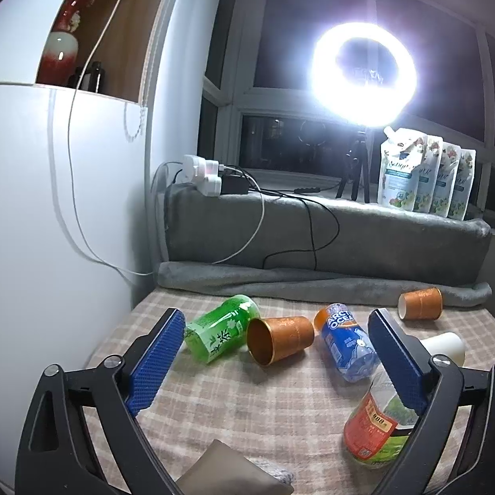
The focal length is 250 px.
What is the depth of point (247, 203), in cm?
47.8
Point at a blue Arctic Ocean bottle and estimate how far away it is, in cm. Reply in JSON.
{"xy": [346, 345], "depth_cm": 29.4}
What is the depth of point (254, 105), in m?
1.059
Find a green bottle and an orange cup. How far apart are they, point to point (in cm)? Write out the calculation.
Green bottle: pixel (221, 327), depth ≈ 31.3 cm
Orange cup: pixel (281, 337), depth ≈ 30.2 cm
Difference in the image plane ≈ 8.0 cm
Depth difference = 31.3 - 30.2 = 1.1 cm
Straight-line distance = sqrt(difference in the image plane^2 + depth difference^2) = sqrt(8.0^2 + 1.1^2) = 8.1 cm
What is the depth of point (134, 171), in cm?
42.8
